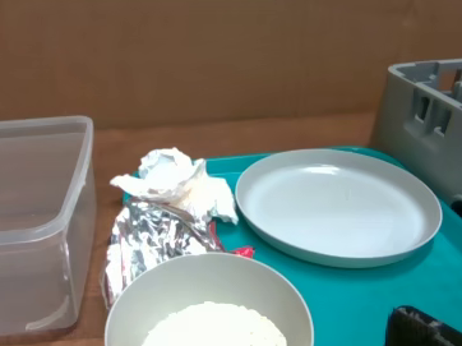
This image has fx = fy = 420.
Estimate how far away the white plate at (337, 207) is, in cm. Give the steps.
Physical span ≈ 18.4 cm
Opposite edges: (236, 194), (440, 223)
Span in the image = √((440 − 236)² + (223 − 194)²) = 206 px
Distance from the camera = focal length × physical span ÷ span in the image = 420 × 18.4 ÷ 206 = 37.5 cm
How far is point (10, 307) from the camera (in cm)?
28.3
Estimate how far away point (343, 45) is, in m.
0.582
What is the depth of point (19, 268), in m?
0.263
